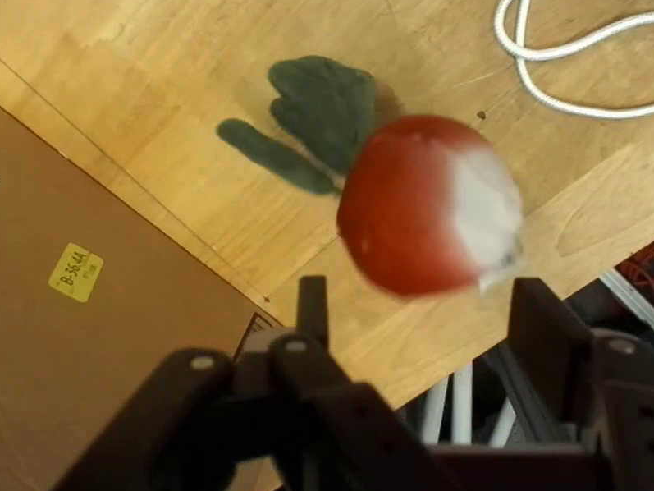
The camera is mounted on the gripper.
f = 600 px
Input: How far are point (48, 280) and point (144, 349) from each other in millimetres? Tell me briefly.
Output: The distance separating point (48, 280) and point (144, 349) is roughly 70 millimeters.
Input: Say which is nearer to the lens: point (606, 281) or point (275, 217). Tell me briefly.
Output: Measured from the camera, the closer of point (606, 281) and point (275, 217) is point (275, 217).
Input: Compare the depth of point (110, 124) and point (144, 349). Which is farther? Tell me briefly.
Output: Depth comparison of point (110, 124) and point (144, 349): the farther is point (110, 124).
